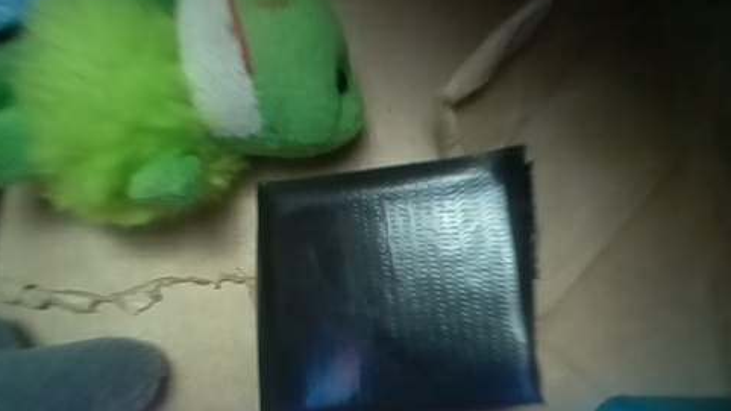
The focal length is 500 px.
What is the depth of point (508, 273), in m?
0.078
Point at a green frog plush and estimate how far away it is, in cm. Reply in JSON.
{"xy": [152, 84], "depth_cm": 8.1}
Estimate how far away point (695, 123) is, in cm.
10.1
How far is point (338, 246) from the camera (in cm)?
8.2
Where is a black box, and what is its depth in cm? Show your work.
Position in the image: (395, 282)
Edge pixels: (257, 294), (532, 277)
Apparent size = sqrt((532 - 257)**2 + (294 - 277)**2) = 276 px
Actual size ~ 4.5 cm
Distance from the camera = focal length * actual size / apparent size = 500 * 4.5 / 276 = 8.2 cm
